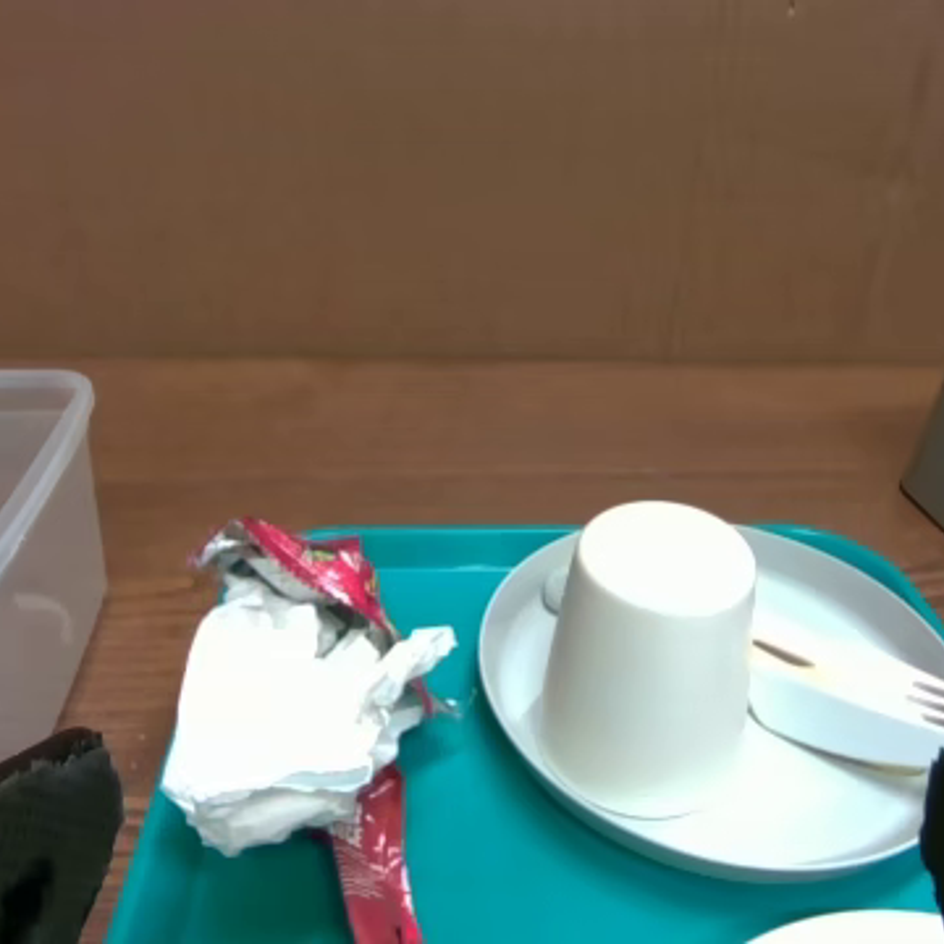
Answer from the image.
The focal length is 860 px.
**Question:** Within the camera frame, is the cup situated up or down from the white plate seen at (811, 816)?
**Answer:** up

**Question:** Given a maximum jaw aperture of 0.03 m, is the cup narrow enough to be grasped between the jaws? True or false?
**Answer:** false

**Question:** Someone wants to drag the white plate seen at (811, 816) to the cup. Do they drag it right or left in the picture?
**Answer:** left

